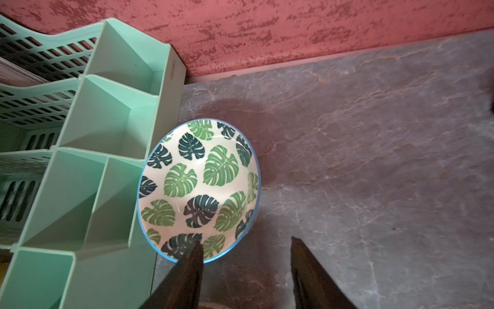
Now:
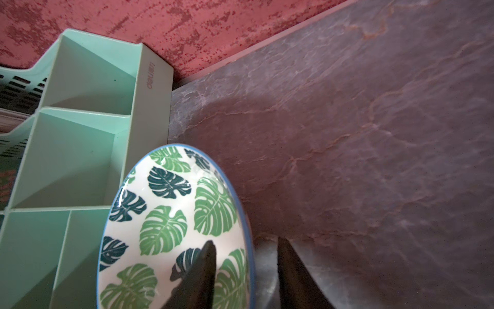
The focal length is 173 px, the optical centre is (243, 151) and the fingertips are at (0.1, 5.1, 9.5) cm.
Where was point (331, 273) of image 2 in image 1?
[290, 204]
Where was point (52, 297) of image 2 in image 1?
[93, 215]
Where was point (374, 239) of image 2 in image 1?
[313, 185]
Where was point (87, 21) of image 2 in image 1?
[133, 18]
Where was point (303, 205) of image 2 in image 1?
[278, 169]
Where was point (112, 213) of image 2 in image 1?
[149, 160]
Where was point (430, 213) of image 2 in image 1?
[338, 172]
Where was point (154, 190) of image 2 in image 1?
[180, 150]
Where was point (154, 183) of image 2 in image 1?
[182, 145]
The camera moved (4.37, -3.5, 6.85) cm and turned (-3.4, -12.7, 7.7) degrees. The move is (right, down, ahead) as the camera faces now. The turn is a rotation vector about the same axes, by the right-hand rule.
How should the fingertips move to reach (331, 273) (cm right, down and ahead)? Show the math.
In image 1: (290, 204)
Lens distortion: small
With the camera's turn undone = (290, 204) rotated by (3.4, 12.7, -7.7) degrees = (340, 187)
Disparity in y = 187 - 273 = -86 px
Pixels from centre = 187 - 151 = 36 px
Depth = (focal length * move down - pixels from centre * move ahead) / disparity = (173 * (-3.5) - 36 * 6.85) / (-86) = (-605.5 - 246.6) / (-86) = -852.1 / (-86) = 9.9 cm
Right of the camera ~ 5.1 cm
Down from the camera ~ 6.5 cm
Offset = (right, down, depth) - fingertips = (5.1, 6.5, 9.9) - (0.1, 5.1, 9.5) = (5.0, 1.4, 0.4) cm
Between the fingers? no
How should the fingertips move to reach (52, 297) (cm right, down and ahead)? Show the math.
In image 1: (93, 215)
Lens distortion: small
With the camera's turn undone = (93, 215) rotated by (3.4, 12.7, -7.7) degrees = (159, 210)
Disparity in x = 159 - 52 = 107 px
Pixels from centre = 159 - 243 = -84 px
Depth = (focal length * move right - pixels from centre * move ahead) / disparity = (173 * 4.37 - (-84) * 6.85) / 107 = (756.01 - (-575.4)) / 107 = 1331.41 / 107 = 12.4 cm
Right of the camera ~ -13.7 cm
Down from the camera ~ 9.8 cm
Offset = (right, down, depth) - fingertips = (-13.7, 9.8, 12.4) - (0.1, 5.1, 9.5) = (-13.8, 4.7, 2.9) cm
Between the fingers? no
